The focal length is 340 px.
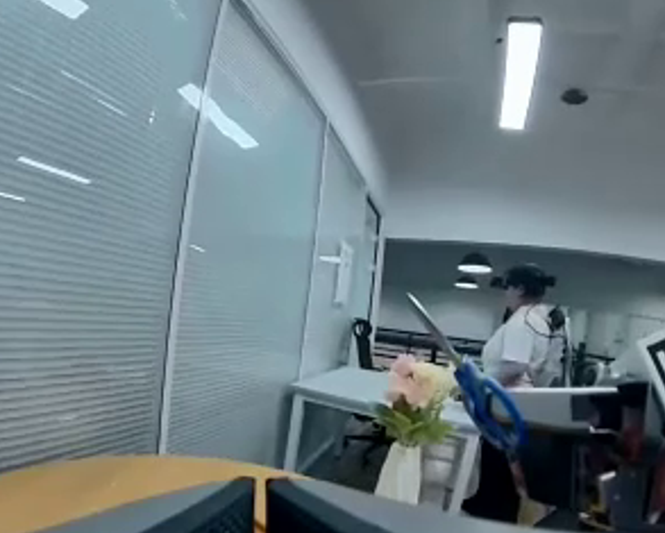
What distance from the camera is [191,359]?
1054 millimetres

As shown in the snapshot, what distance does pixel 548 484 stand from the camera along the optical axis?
0.237m

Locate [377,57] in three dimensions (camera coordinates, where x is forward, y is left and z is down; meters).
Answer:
(3.163, -0.496, -1.990)

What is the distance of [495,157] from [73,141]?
428.9cm

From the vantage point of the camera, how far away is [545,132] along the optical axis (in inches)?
147.32

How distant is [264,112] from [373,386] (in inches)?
64.19

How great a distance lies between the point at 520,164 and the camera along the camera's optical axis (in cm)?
389.6

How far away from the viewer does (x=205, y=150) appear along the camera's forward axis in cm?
109.7

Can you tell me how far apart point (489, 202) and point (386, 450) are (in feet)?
9.456

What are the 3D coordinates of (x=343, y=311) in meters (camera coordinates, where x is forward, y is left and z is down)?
(2.766, -0.096, 0.361)

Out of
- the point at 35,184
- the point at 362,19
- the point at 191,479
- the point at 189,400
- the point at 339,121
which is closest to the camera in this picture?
the point at 35,184

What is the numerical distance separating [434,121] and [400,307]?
2631 millimetres

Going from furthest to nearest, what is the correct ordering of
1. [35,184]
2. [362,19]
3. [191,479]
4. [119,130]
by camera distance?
[362,19] → [119,130] → [191,479] → [35,184]

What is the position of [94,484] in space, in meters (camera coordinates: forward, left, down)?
(0.510, 0.482, 0.456)

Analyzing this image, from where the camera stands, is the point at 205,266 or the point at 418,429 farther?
the point at 205,266

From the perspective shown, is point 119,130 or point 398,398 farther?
point 119,130

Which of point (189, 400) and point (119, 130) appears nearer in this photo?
point (119, 130)

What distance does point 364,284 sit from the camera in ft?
11.558

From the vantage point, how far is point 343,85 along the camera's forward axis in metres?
2.512

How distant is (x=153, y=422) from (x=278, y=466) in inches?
44.49

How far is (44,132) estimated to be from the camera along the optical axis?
22.27 inches

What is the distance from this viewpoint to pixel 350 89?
269.7 cm

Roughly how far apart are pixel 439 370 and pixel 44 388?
82.1cm
